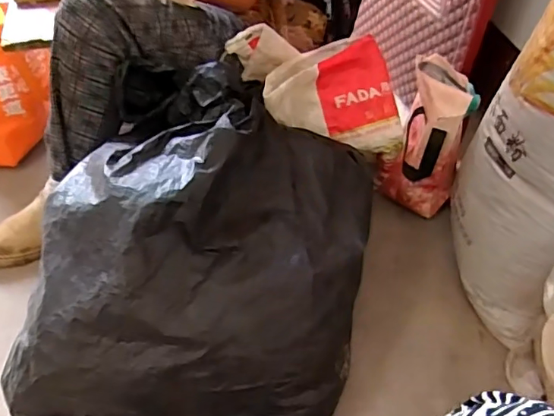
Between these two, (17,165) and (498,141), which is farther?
(17,165)

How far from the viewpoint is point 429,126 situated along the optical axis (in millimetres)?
877

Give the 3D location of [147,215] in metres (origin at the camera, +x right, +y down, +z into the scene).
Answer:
(-0.153, 0.009, 0.610)

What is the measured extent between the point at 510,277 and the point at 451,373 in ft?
0.589

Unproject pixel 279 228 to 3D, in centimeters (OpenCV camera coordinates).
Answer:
(0.4, 2.7, 68.5)

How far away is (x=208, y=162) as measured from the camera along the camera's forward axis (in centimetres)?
65.1

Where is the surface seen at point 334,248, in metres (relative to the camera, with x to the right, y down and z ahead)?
(0.080, 0.057, 0.720)

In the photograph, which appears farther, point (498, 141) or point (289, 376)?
point (498, 141)

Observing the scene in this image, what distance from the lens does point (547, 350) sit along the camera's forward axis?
584mm

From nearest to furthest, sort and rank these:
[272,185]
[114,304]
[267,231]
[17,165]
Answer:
[114,304] < [267,231] < [272,185] < [17,165]

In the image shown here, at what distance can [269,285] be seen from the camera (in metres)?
0.642

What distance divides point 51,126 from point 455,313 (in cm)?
76.5

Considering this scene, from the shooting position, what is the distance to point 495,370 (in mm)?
845

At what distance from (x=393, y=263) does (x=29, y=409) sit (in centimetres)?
66.8

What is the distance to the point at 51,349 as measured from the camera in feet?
2.051

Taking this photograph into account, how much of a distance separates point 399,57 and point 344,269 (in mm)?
782

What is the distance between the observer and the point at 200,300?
623 mm

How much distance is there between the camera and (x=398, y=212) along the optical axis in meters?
1.097

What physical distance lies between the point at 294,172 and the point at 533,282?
409mm

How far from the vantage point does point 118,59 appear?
2.603 feet

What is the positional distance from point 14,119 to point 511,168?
3.226 feet

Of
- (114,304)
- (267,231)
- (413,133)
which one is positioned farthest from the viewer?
(413,133)

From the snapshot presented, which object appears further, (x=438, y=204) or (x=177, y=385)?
(x=438, y=204)
